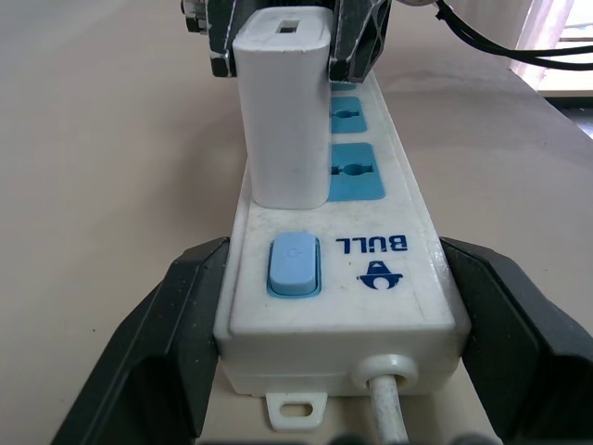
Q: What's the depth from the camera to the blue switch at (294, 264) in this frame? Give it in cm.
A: 8.9 centimetres
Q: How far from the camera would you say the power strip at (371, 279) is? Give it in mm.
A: 88 millimetres
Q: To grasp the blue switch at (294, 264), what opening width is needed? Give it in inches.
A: 0.5 inches
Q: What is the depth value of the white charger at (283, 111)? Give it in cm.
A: 8.6 centimetres
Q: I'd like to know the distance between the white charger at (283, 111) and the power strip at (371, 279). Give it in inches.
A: 1.8 inches
